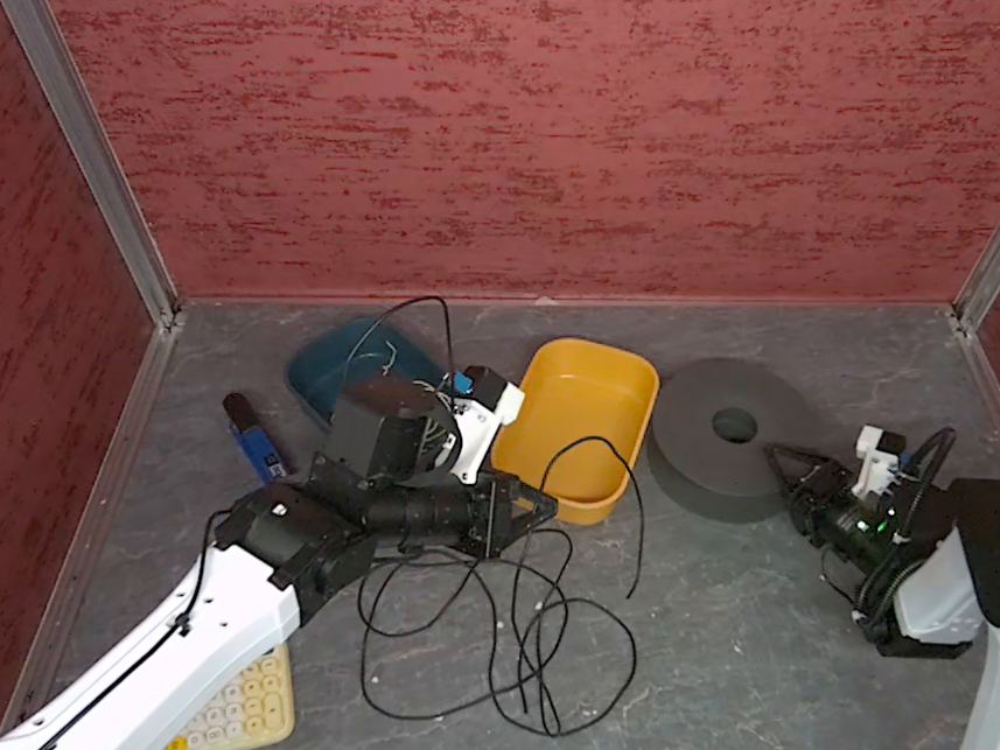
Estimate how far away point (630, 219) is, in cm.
115.1
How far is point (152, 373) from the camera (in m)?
1.213
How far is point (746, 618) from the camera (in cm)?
94.2
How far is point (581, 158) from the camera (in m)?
1.062
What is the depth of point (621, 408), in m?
1.086
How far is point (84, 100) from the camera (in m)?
1.012
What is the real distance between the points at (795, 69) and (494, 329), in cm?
51.5
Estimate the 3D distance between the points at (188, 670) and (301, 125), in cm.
74.8
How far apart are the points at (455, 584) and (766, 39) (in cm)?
70.6
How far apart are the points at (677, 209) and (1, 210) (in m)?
0.796
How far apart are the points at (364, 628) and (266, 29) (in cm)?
67.2
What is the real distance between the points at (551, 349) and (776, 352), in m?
0.327
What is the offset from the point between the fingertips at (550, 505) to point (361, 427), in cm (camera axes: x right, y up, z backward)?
-13.1, 7.7, 17.1
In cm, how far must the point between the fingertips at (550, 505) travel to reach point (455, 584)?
27.4
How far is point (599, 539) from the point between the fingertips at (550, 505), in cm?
27.6
